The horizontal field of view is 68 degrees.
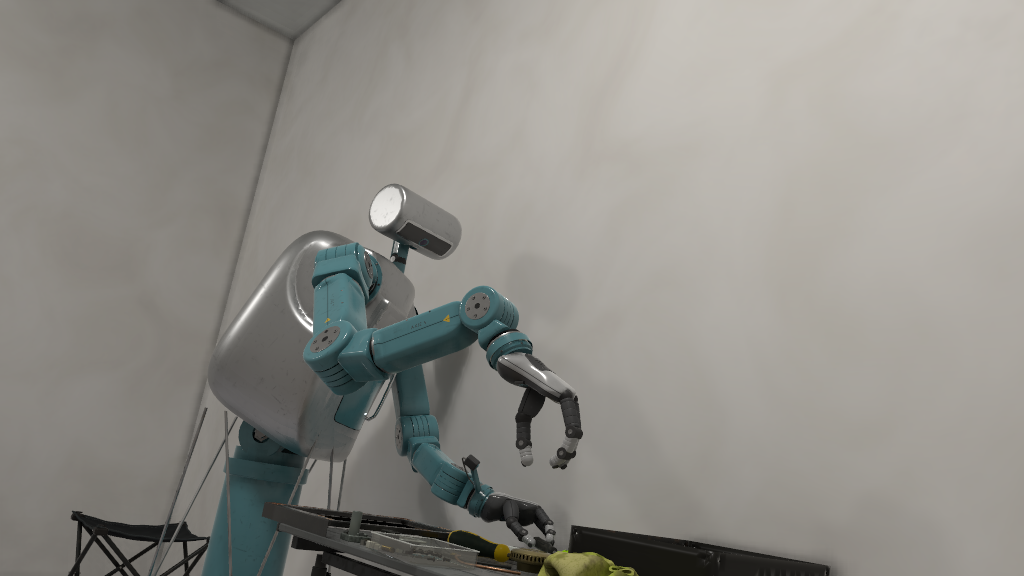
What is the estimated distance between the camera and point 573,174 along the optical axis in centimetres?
176.2

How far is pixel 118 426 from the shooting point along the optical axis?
3104 mm

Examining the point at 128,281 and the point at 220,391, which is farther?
the point at 128,281

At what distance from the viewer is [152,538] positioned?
7.605 feet

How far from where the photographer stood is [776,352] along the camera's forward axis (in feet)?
4.017

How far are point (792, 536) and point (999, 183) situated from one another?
0.576 m

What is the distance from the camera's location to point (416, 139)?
7.998 feet

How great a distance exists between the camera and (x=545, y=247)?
1.764m

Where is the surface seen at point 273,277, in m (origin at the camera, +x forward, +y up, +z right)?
(1.535, 0.021, -0.484)

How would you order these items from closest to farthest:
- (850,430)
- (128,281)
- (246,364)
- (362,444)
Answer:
1. (850,430)
2. (246,364)
3. (362,444)
4. (128,281)

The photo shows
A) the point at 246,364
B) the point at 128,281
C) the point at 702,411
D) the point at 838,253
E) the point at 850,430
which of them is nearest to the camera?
the point at 850,430

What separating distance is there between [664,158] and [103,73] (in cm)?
271.7

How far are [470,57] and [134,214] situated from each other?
1.789 meters

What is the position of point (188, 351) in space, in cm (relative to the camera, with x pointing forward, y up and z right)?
(331.1, -27.8, -141.7)

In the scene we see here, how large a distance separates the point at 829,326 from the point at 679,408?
302 mm

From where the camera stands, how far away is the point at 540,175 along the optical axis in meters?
1.861

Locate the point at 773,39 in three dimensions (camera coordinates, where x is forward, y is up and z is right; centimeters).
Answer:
(141.5, 46.5, 49.0)

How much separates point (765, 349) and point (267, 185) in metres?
2.770

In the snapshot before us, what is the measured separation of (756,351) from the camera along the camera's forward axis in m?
1.253

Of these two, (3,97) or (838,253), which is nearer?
(838,253)

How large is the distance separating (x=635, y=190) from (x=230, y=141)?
8.362 ft

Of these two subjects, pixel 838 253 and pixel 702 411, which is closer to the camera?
pixel 838 253

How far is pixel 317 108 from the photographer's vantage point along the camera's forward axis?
3248mm
